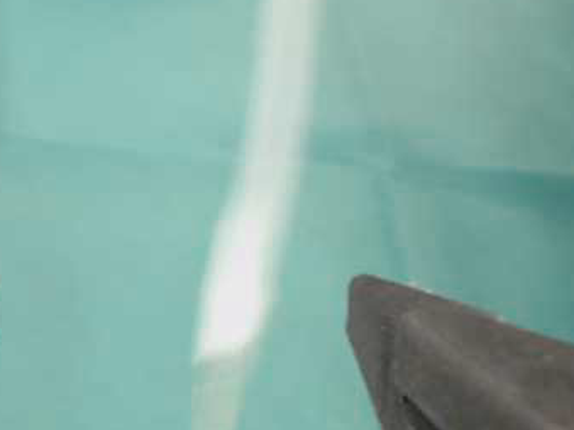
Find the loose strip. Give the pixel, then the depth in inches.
<244, 263>, 17.6 in
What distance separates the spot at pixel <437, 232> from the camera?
About 19.1 in
